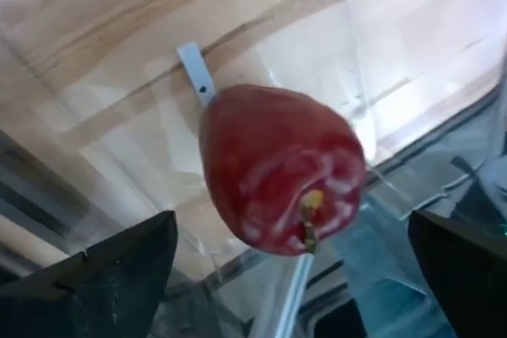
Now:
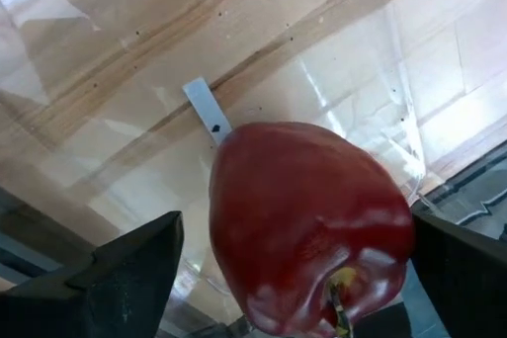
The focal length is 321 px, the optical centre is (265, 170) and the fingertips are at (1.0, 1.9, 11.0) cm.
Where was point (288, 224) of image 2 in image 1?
[274, 151]
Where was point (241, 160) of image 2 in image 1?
[232, 110]
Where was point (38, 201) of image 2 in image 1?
[32, 144]
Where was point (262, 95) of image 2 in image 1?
[244, 64]
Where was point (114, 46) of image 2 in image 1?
[120, 5]
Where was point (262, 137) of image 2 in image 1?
[249, 94]
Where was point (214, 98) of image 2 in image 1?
[204, 62]
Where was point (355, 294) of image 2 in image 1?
[321, 215]
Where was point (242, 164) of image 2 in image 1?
[232, 110]
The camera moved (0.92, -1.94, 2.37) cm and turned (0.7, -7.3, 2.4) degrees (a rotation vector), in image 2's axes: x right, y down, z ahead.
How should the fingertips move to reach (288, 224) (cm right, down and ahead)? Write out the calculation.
Match in image 1: (274, 151)
Lens distortion: small
Without the rotation = (274, 151) rotated by (-0.7, 7.3, -2.4) degrees = (315, 154)
Parallax in y = 154 - 224 = -70 px
Pixels from centre = 154 - 170 = -16 px
Depth = (focal length * move down - pixels from centre * move ahead) / parallax = (321 * (-1.94) - (-16) * 2.37) / (-70) = (-622.74 - (-37.92)) / (-70) = -584.82 / (-70) = 8.4 cm
Right of the camera = (x - centre x) * depth / focal length = (288 - 265) * 8.4 / 321 = 0.6 cm
Down from the camera = (y - centre y) * depth / focal length = (224 - 170) * 8.4 / 321 = 1.4 cm
Offset = (right, down, depth) - fingertips = (0.6, 1.4, 8.4) - (1.0, 1.9, 11.0) = (-0.4, -0.5, -2.6) cm
Would the fingertips close on that exact spot? maybe
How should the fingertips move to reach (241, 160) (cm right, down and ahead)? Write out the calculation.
Match in image 1: (232, 110)
Lens distortion: small
Without the rotation = (232, 110) rotated by (-0.7, 7.3, -2.4) degrees = (271, 115)
Parallax in y = 115 - 160 = -45 px
Pixels from centre = 115 - 170 = -55 px
Depth = (focal length * move down - pixels from centre * move ahead) / parallax = (321 * (-1.94) - (-55) * 2.37) / (-45) = (-622.74 - (-130.35)) / (-45) = -492.39 / (-45) = 10.9 cm
Right of the camera = (x - centre x) * depth / focal length = (241 - 265) * 10.9 / 321 = -0.8 cm
Down from the camera = (y - centre y) * depth / focal length = (160 - 170) * 10.9 / 321 = -0.3 cm
Offset = (right, down, depth) - fingertips = (-0.8, -0.3, 10.9) - (1.0, 1.9, 11.0) = (-1.8, -2.2, -0.1) cm
Would the fingertips close on that exact spot? no
